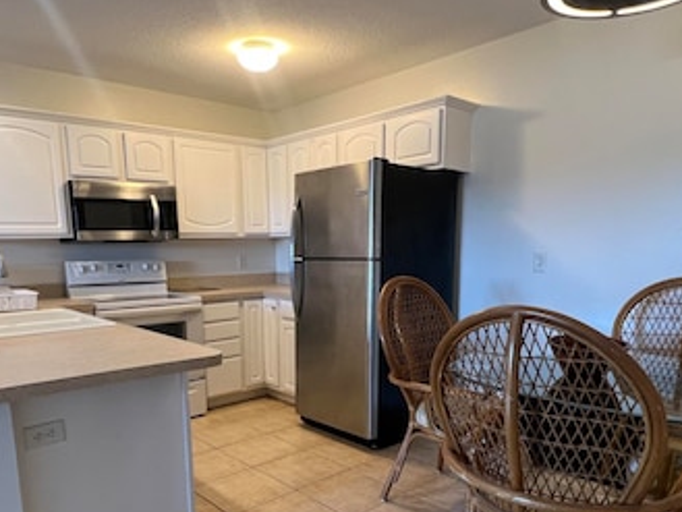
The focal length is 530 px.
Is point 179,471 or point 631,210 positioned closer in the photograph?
point 179,471

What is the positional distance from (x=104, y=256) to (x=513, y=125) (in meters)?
2.88

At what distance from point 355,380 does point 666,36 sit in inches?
89.7

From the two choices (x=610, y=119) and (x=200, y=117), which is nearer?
(x=610, y=119)

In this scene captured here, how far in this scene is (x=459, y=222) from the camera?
139 inches

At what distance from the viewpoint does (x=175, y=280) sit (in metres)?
4.23

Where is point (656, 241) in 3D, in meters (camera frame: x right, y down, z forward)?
(1.53, -0.04, 2.74)

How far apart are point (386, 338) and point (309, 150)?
204 cm

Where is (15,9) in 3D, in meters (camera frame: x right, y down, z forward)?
(-1.61, -1.17, 2.78)

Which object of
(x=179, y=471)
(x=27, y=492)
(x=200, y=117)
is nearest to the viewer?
(x=27, y=492)

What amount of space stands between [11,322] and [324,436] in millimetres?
1886

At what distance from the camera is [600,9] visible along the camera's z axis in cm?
191

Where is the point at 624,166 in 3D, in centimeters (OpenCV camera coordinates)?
(142, -41, 287)

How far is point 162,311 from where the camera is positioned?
135 inches

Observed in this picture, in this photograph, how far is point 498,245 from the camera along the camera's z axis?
3.35 meters

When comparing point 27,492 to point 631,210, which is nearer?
point 27,492

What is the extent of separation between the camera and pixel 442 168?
3.33m

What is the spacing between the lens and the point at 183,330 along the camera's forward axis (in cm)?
359

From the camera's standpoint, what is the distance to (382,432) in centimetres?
307

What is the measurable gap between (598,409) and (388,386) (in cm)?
205

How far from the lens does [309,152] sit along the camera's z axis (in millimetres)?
4028

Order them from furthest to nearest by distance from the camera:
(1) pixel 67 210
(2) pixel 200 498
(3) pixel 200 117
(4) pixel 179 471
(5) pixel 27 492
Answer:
(3) pixel 200 117 > (1) pixel 67 210 > (2) pixel 200 498 > (4) pixel 179 471 > (5) pixel 27 492

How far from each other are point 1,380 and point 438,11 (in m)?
2.66
